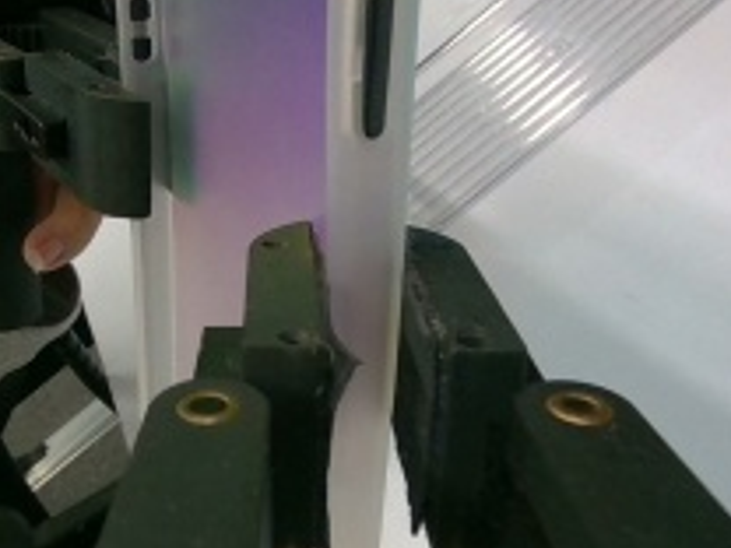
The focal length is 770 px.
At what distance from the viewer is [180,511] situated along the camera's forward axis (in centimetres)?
5.8

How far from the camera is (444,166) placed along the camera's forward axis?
1.214 feet

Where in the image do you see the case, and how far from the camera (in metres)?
[247, 86], 0.128 metres

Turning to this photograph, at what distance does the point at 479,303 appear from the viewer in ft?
0.288

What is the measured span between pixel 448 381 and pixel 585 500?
20 millimetres

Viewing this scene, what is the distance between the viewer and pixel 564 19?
0.400 meters

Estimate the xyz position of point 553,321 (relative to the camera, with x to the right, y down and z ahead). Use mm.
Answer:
(67, 17, 285)

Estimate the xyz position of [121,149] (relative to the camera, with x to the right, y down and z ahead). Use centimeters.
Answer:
(-5.2, -2.6, 15.6)

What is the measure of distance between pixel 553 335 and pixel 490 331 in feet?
0.679

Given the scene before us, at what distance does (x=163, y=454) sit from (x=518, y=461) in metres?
0.032

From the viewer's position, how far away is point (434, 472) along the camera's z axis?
81 millimetres

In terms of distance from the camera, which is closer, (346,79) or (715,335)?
(346,79)

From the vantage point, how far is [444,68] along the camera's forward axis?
42.4 cm

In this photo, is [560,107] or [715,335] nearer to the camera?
[715,335]

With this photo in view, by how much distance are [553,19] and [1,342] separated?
311 millimetres

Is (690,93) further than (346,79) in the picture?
Yes

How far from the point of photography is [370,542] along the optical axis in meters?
0.099

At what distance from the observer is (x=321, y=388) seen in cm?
7.7
